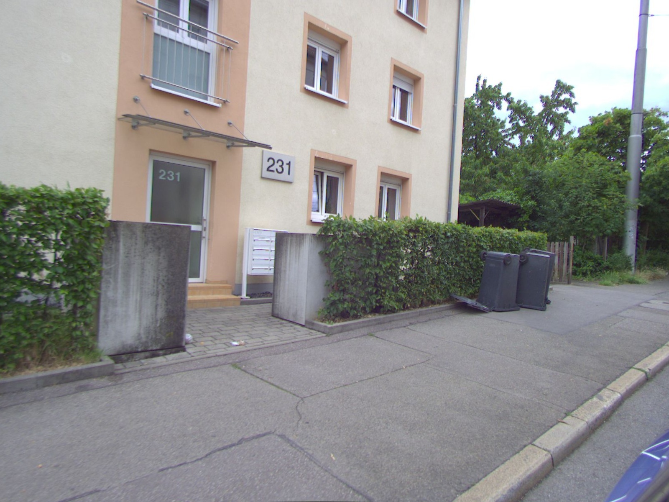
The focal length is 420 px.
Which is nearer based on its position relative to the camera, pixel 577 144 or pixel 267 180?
pixel 267 180

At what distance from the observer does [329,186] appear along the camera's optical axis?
982cm

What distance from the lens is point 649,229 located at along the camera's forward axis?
687 inches

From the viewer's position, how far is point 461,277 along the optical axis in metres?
7.83

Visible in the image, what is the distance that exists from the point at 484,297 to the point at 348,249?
3.41m

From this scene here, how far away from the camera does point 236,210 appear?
24.8 feet

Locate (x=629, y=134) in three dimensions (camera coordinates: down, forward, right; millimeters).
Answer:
(-4293, 16297, 11319)

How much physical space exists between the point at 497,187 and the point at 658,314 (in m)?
12.2

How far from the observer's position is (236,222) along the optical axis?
24.9ft

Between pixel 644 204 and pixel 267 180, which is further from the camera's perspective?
pixel 644 204

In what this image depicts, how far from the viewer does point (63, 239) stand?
3471mm

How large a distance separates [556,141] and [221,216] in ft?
53.8

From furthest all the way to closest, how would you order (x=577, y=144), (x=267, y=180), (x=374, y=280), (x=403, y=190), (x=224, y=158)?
(x=577, y=144) → (x=403, y=190) → (x=267, y=180) → (x=224, y=158) → (x=374, y=280)

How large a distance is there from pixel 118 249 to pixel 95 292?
44cm

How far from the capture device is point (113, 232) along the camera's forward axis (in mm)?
3815

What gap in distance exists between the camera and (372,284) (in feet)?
20.7

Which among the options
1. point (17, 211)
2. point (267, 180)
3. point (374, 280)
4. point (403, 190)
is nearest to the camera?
point (17, 211)

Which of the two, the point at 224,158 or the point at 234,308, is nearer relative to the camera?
the point at 234,308

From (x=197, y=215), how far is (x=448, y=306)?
4857mm

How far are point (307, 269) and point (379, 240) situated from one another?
1138mm

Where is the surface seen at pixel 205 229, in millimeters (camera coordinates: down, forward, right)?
(-375, 7328, -2298)

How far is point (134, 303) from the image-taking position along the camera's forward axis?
402 cm

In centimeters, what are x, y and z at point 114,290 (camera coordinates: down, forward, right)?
(36, 387, -208)
